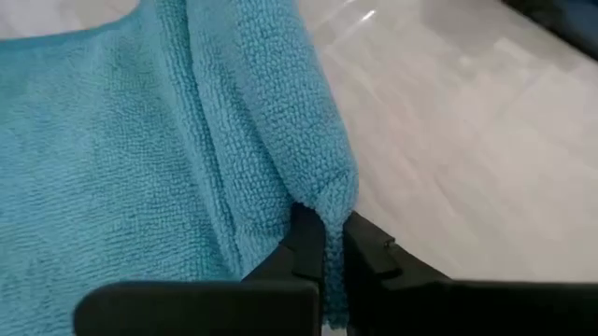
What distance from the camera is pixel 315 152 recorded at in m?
0.102

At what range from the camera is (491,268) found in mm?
110

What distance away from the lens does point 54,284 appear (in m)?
0.108

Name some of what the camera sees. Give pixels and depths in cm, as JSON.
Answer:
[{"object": "towel", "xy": [329, 200], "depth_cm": 9.9}]

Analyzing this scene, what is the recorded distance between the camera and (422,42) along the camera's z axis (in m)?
0.140

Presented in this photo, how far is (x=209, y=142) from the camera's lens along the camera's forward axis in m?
0.119

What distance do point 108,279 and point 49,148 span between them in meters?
0.062

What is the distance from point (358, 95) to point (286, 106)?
4.2cm

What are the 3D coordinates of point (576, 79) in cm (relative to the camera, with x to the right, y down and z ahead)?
(12.3, -4.1, 13.4)

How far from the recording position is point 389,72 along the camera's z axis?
5.31 inches

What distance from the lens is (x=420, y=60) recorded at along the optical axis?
13.7cm

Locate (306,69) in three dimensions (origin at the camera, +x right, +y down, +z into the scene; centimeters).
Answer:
(0.2, -3.6, 10.9)

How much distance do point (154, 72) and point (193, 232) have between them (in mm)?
74

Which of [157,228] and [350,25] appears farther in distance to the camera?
[350,25]

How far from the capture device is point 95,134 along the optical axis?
127 mm

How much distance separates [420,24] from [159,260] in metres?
0.153

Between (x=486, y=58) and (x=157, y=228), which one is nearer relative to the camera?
(x=157, y=228)

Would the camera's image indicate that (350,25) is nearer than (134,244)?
No
